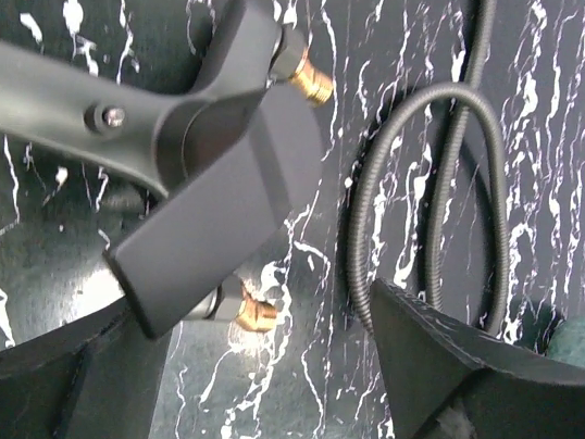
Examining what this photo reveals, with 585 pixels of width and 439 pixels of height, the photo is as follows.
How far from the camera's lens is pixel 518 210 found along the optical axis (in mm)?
456

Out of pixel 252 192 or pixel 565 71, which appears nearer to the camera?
pixel 252 192

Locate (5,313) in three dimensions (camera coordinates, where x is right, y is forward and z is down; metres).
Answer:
(-0.138, 0.196, 0.045)

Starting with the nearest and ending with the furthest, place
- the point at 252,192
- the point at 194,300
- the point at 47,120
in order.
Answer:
the point at 194,300 < the point at 252,192 < the point at 47,120

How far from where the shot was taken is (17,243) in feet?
0.643

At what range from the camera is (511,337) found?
19.02 inches

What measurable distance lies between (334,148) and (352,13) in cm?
9.4

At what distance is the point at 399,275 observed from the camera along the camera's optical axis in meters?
0.358

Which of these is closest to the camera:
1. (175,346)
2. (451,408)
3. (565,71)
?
(451,408)

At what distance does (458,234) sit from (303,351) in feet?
0.629

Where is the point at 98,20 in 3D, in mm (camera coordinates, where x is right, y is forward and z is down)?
(-96, 207, -98)

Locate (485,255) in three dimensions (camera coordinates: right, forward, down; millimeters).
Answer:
(194, 431, 37)

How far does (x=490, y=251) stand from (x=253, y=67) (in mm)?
328

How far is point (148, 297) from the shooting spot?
0.321 ft

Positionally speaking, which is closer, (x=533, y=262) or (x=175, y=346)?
(x=175, y=346)

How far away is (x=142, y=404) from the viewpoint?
4.48 inches

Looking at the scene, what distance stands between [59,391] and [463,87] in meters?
0.356

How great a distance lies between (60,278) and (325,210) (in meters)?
0.174

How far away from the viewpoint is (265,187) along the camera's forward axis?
14.1cm

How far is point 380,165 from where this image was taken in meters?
0.314

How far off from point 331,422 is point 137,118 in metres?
0.271

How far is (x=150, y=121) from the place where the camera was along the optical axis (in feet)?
0.611

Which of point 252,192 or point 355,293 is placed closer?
point 252,192
